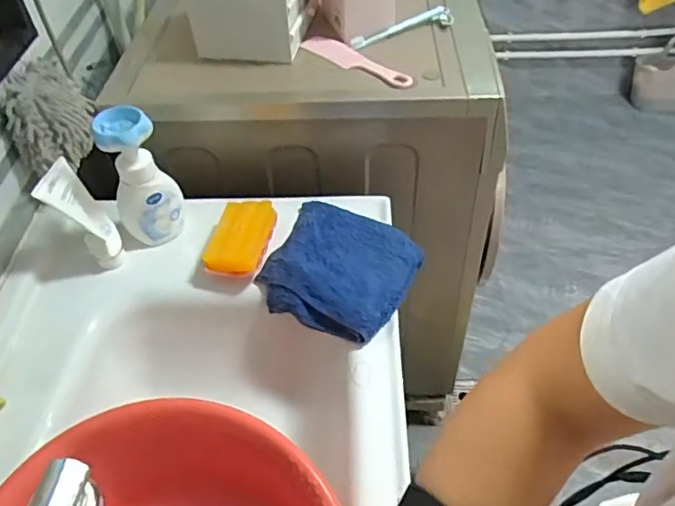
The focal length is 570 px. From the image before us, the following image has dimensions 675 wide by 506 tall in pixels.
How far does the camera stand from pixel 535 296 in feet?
5.87

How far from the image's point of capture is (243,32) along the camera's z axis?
0.86 meters

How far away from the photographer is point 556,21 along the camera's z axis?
6.401 feet

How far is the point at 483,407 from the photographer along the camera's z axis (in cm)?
32.8

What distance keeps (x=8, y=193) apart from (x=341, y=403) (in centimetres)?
52.7

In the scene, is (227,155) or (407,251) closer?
(407,251)

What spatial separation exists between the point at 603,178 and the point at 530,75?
1.519 ft

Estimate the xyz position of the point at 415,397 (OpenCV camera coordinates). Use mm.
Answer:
(195, 364, 1429)

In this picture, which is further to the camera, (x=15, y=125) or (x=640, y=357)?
(x=15, y=125)

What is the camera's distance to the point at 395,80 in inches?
32.87

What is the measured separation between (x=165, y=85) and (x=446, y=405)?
1040 mm

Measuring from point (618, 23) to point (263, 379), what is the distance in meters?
1.83

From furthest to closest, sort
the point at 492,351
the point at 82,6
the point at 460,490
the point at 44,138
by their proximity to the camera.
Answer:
the point at 492,351, the point at 82,6, the point at 44,138, the point at 460,490

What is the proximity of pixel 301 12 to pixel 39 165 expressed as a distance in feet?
1.43

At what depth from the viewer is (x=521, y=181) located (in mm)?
2042

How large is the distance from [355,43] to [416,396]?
34.82 inches

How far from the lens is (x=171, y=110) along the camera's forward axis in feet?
2.67

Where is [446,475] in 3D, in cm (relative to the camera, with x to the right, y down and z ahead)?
(6.1, 12.4, 31.7)

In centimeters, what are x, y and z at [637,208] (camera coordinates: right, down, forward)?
(103.6, -15.3, 196.1)

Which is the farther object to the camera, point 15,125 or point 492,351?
point 492,351

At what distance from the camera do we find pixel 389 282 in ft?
2.30

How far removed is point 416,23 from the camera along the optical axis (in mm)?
915

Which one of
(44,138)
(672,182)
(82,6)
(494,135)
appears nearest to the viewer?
(44,138)
